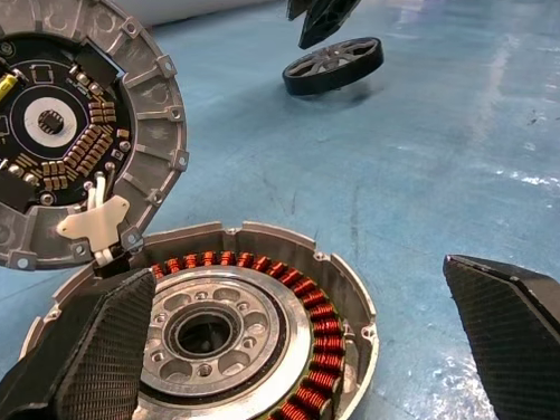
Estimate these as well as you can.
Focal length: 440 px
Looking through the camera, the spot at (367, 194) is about 23.3 centimeters away.
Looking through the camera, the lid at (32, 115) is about 13.1 centimeters away.
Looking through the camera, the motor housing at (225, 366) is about 11.3 centimeters away.
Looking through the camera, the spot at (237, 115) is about 33.1 centimeters away.
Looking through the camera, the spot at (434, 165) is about 25.9 centimeters away.
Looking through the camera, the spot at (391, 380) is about 13.9 centimeters away.
